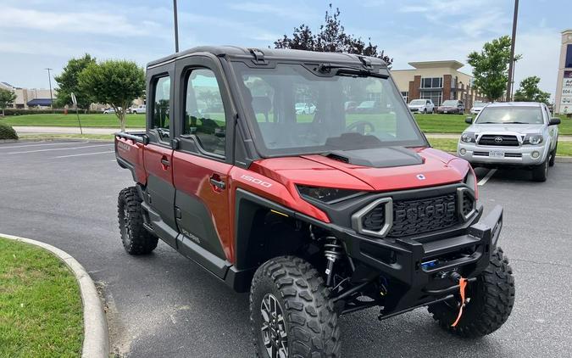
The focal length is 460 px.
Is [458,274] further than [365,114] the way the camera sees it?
No

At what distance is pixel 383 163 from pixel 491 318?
143 cm

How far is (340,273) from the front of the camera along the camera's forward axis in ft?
9.69

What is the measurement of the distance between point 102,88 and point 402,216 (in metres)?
23.0

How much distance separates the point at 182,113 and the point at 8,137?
72.1 feet

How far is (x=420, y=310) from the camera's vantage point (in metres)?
3.93

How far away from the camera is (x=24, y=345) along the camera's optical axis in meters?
3.09

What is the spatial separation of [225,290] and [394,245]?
2.37m

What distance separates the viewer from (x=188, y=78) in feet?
12.2

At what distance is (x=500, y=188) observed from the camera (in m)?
9.32

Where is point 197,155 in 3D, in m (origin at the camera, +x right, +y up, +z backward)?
(-0.68, 0.18, -3.50)

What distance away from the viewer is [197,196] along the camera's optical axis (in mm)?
3457

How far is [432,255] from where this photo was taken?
2.45 meters

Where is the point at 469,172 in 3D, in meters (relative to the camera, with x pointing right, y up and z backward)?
(1.24, 0.04, -3.08)

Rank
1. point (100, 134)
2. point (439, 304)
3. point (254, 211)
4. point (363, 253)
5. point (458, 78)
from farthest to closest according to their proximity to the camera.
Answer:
point (458, 78), point (100, 134), point (439, 304), point (254, 211), point (363, 253)

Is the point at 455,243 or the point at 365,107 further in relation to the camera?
the point at 365,107

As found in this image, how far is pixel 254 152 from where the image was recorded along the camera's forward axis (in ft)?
9.58

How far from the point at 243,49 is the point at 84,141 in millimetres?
20784

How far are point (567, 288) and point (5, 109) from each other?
3208 inches

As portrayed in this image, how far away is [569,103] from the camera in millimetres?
17359

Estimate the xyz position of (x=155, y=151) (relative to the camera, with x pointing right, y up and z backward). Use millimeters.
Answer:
(-1223, 258, -4270)

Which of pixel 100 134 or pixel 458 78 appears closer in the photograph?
pixel 100 134

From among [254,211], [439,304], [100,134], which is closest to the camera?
[254,211]
